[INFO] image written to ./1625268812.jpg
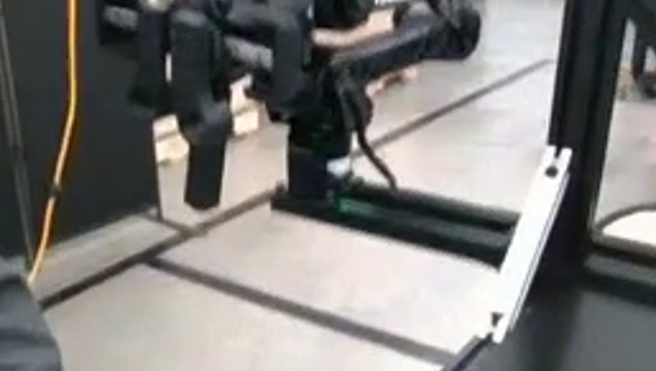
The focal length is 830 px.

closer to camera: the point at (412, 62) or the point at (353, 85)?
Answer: The point at (353, 85) is the nearer one.
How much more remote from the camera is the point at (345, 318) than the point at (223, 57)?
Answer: Around 165.6 cm, I think.
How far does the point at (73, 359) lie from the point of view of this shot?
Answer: About 205.7 cm from the camera.
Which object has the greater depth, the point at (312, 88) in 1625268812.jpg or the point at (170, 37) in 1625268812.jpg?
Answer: The point at (312, 88) in 1625268812.jpg is further away.
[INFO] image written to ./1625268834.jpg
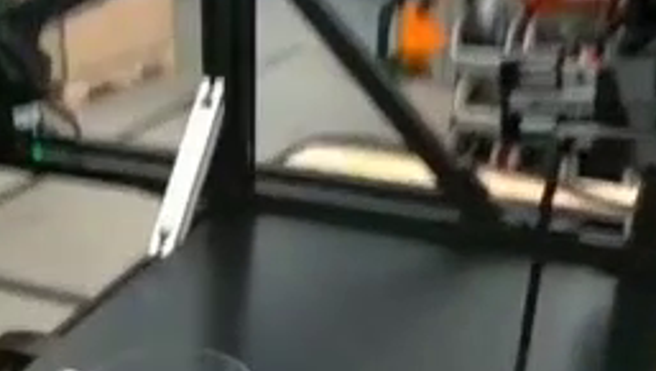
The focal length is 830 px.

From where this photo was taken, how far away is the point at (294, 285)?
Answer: Somewhere near 57.8 cm.
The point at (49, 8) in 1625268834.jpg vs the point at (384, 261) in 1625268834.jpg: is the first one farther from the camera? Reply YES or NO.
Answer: YES
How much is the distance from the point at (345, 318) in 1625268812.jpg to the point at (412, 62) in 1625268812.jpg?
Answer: Best guess: 146.7 cm.
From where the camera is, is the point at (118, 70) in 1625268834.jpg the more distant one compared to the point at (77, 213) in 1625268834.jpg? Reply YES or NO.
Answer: YES
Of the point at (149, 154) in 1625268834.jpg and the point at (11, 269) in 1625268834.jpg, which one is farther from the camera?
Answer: The point at (11, 269) in 1625268834.jpg is further away.
